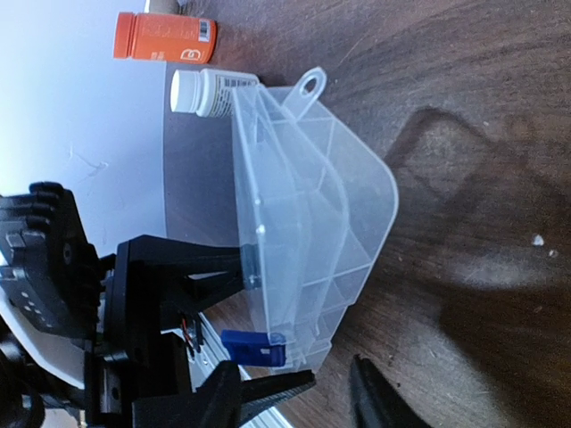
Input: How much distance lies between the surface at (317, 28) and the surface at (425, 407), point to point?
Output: 0.19 m.
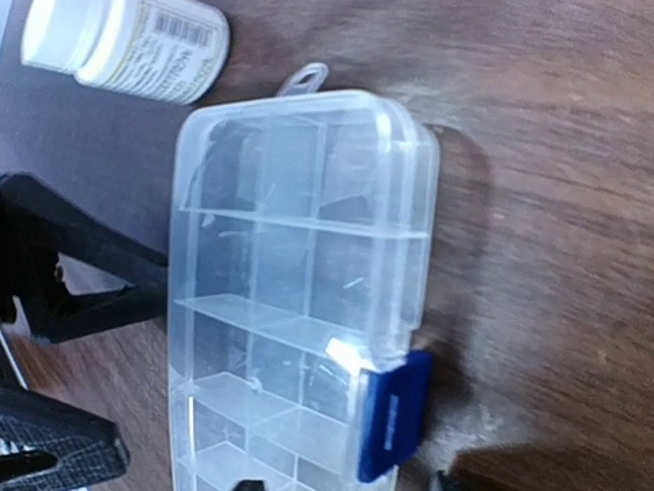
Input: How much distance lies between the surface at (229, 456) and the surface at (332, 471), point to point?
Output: 0.03 m.
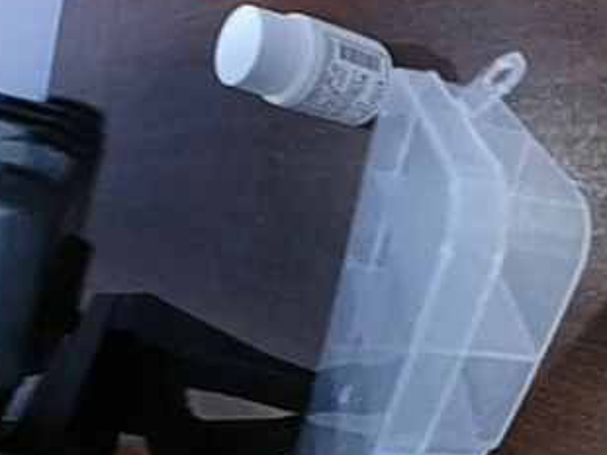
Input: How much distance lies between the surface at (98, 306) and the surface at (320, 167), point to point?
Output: 0.12 m.
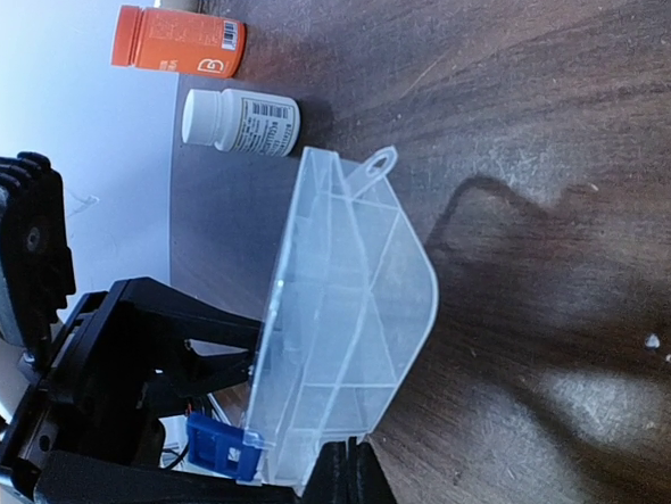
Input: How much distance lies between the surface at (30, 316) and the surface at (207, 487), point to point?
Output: 0.07 m.
